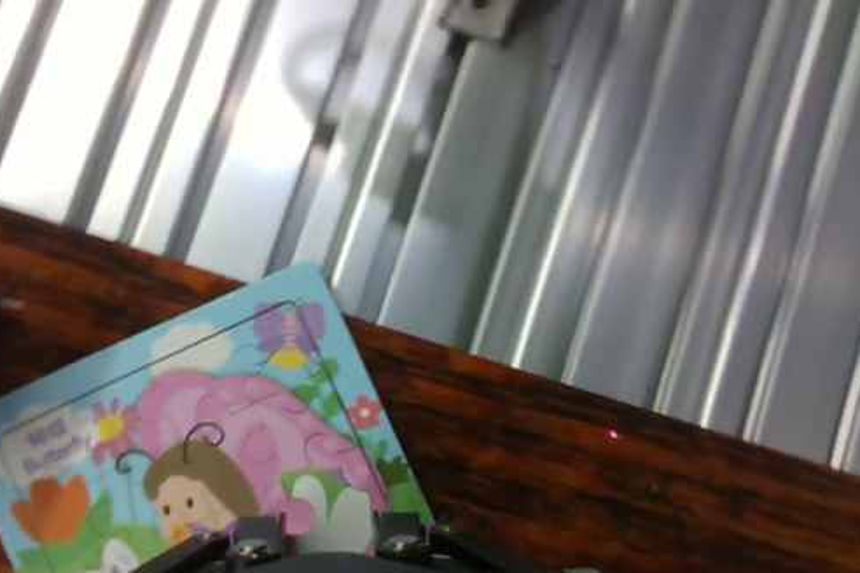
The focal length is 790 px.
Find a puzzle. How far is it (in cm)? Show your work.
Location: (210, 425)
Edge pixels: (7, 551), (372, 389)
Size in pixels = √((372 − 7)² + (551 − 389)²) = 399 px
Actual size ≈ 14.8 cm
Distance from the camera = focal length × actual size / size in pixels = 790 × 14.8 / 399 = 29.3 cm
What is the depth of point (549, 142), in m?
0.33
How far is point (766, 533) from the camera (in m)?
0.32
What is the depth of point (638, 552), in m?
0.31
